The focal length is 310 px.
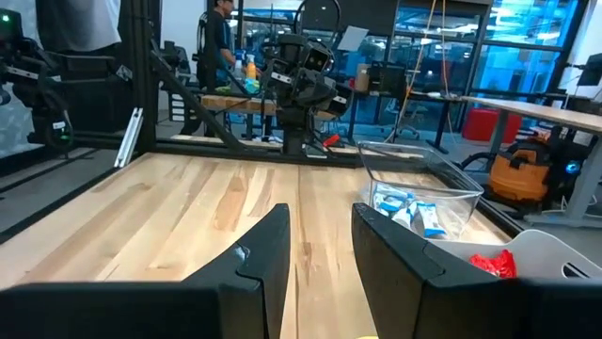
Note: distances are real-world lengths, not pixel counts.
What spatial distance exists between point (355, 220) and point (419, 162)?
29.36 inches

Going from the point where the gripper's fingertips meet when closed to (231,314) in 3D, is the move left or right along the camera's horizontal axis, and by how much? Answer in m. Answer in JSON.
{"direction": "left", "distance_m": 0.019}

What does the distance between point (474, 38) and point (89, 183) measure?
16.179ft

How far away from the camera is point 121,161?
651 millimetres

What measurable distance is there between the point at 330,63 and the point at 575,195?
296.3 cm

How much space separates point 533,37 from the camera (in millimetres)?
4204

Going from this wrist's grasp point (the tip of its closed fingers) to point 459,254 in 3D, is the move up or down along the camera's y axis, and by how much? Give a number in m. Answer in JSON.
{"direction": "down", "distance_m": 0.087}

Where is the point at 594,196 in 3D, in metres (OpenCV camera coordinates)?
(2.772, 0.269, 2.844)

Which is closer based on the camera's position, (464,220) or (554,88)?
(464,220)

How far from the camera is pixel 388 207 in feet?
1.632

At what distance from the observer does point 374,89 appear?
415.0 centimetres

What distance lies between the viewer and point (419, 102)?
4.352 metres

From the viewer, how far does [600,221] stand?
8.392 ft

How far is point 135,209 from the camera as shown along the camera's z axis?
1.582 ft

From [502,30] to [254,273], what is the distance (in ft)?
17.605

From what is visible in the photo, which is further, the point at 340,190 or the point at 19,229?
the point at 340,190

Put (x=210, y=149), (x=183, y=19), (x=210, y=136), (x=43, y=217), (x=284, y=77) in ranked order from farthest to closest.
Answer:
1. (x=183, y=19)
2. (x=210, y=136)
3. (x=210, y=149)
4. (x=284, y=77)
5. (x=43, y=217)

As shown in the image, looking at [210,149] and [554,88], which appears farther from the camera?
[554,88]

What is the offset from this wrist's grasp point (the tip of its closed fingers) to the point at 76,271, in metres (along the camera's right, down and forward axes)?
(-0.259, 0.097, 0.229)

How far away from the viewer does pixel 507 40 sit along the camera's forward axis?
13.871 ft

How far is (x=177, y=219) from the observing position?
0.466m

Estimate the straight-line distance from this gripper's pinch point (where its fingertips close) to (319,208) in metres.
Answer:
0.440

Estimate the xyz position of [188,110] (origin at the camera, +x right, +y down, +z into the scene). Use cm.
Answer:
(-30.5, -15.7, 84.6)

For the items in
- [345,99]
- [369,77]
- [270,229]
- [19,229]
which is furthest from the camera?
[369,77]

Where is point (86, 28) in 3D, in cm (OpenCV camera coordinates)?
(-190.3, -124.0, 270.7)

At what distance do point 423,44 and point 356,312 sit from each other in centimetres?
455.6

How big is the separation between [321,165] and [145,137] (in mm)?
433
